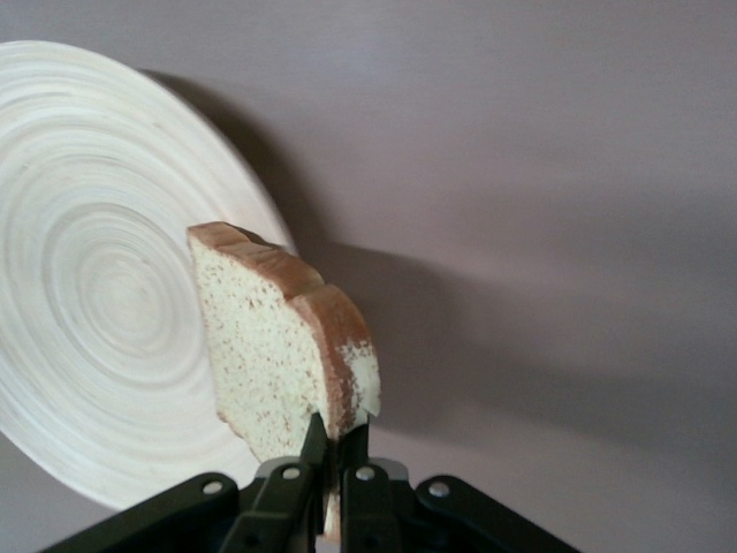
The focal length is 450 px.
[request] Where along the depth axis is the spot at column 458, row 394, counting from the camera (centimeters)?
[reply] 25.4
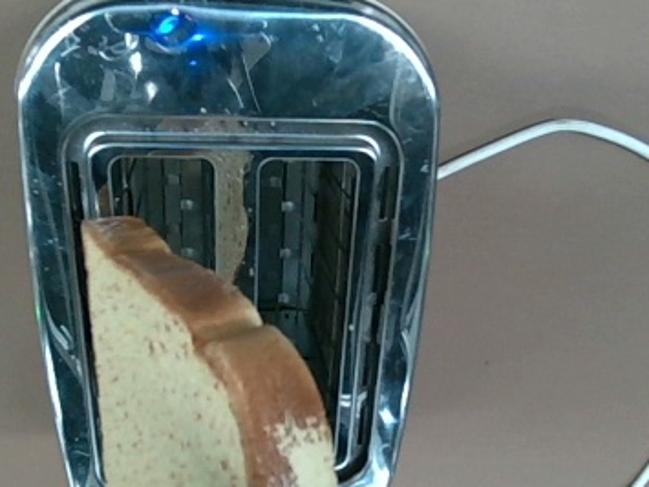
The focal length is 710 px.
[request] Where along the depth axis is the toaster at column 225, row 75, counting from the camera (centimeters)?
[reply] 24.2
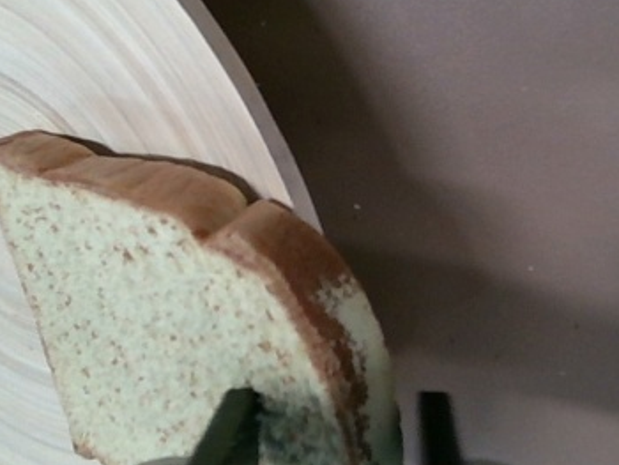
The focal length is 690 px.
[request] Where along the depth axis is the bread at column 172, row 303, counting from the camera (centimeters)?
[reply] 17.1
